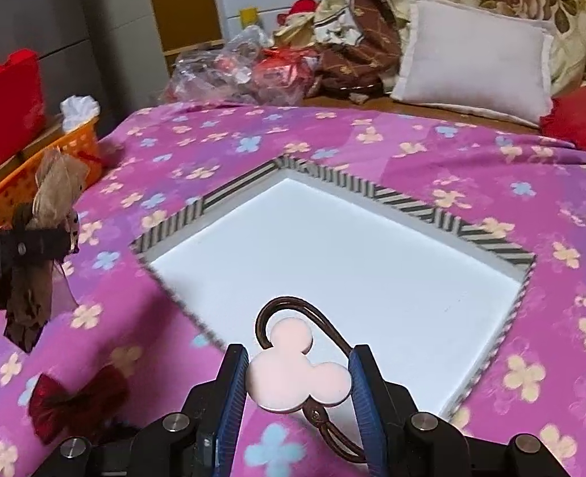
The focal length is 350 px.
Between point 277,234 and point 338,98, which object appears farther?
point 338,98

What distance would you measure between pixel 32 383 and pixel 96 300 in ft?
0.39

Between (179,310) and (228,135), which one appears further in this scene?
(228,135)

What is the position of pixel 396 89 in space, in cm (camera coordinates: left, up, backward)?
(-25.8, 37.8, -80.3)

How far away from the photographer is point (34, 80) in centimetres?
45.5

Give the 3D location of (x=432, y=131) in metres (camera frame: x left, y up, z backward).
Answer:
(-0.231, 0.181, -0.536)

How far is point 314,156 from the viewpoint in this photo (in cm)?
52.0

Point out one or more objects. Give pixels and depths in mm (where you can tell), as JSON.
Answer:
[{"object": "brown elastic", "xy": [299, 305]}, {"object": "tray", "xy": [346, 272], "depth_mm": 316}, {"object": "pink mouse-head charm", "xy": [298, 375], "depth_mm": 110}]

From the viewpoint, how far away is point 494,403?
0.642 feet

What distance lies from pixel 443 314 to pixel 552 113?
0.69 meters

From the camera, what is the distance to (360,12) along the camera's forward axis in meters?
0.78

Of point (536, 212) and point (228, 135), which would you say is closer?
point (536, 212)

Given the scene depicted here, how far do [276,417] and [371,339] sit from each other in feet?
0.30

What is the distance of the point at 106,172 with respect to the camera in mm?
621

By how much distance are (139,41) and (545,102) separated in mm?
1600

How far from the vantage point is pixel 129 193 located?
0.52 meters

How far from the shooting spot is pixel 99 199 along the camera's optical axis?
532 mm

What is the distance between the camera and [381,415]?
0.08 m
